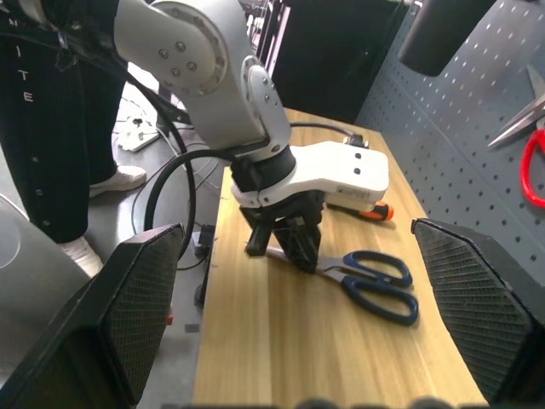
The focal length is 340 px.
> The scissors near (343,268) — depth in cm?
33.3
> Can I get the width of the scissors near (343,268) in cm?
9.3
